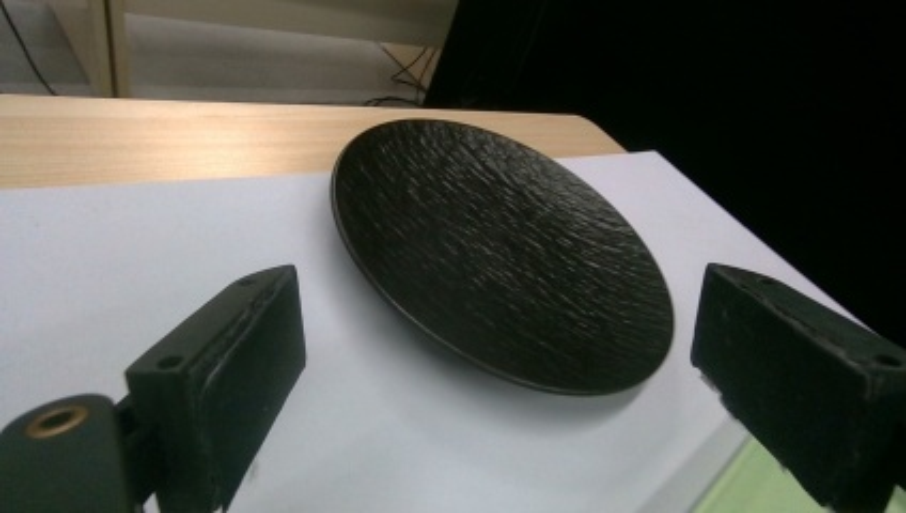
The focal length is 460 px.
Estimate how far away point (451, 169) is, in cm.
30.4
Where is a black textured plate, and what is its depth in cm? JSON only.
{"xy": [494, 249], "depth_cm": 27.0}
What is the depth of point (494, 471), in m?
0.181
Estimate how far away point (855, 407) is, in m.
0.061
